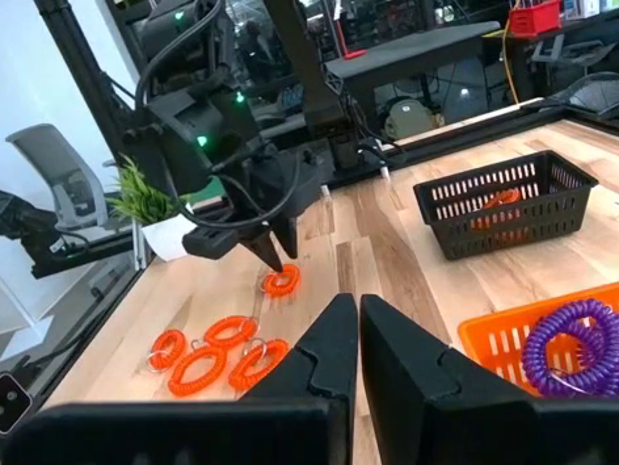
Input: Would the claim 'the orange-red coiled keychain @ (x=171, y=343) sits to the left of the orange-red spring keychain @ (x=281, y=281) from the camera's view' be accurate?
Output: Yes.
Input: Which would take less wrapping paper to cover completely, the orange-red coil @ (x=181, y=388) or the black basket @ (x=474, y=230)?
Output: The orange-red coil.
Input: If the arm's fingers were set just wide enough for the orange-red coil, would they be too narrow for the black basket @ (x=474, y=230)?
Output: Yes.
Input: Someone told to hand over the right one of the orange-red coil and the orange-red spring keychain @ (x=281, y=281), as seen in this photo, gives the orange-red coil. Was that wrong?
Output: Yes.
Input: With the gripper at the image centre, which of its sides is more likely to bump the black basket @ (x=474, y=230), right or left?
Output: Right.
